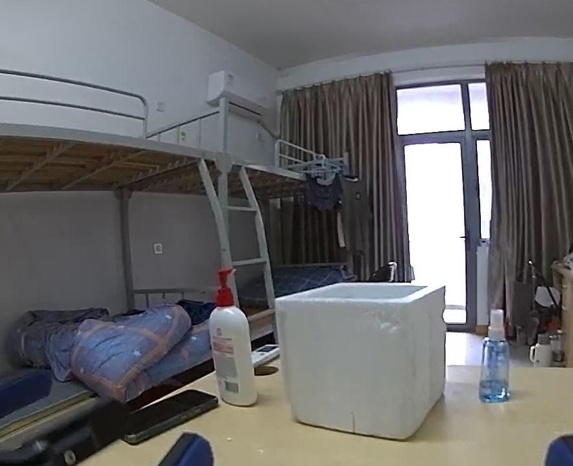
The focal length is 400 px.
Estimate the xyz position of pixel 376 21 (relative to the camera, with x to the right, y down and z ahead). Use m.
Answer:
(0.735, -2.119, 3.471)

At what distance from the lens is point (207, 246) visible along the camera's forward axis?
3.560 meters

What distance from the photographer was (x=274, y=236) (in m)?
4.460

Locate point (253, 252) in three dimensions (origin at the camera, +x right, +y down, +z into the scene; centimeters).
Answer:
(-34.1, 19.3, 411.7)

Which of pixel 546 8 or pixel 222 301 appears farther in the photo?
pixel 546 8

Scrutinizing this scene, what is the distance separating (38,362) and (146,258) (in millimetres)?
1343

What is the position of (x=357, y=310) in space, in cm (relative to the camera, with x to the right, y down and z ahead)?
(7.6, 8.3, 41.7)

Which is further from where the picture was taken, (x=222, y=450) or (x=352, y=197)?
(x=352, y=197)

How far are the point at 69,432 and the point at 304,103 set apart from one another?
457.4 centimetres

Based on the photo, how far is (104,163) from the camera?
1.957 metres

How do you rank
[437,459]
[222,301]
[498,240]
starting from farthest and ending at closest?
[498,240]
[222,301]
[437,459]

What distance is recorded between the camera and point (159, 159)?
2.059 metres

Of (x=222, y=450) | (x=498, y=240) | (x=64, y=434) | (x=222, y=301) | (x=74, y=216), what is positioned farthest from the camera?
(x=498, y=240)

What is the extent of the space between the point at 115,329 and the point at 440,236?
322.8cm

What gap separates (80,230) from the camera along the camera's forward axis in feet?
8.032

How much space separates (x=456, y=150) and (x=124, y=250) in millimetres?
3171

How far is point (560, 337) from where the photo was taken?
223.9cm

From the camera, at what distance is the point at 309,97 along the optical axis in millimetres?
4386

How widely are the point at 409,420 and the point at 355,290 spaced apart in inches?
9.17

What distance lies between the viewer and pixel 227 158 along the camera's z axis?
2.265 m

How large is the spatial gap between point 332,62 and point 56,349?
3960mm

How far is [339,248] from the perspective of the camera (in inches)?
162.09

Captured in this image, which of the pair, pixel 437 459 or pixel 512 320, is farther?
pixel 512 320
